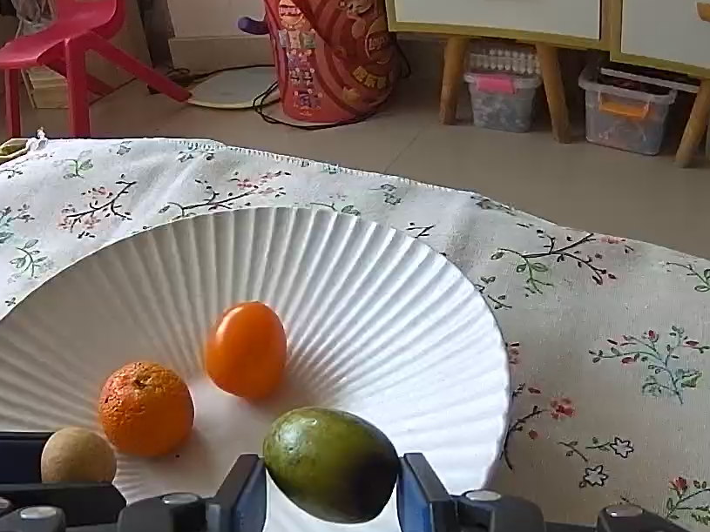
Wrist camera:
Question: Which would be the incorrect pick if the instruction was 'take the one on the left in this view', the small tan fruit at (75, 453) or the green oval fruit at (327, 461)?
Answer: the green oval fruit

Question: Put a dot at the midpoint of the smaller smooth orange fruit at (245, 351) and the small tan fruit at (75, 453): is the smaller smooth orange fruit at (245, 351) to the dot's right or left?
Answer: right

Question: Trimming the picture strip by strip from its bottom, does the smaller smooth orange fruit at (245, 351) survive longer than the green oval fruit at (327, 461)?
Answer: yes

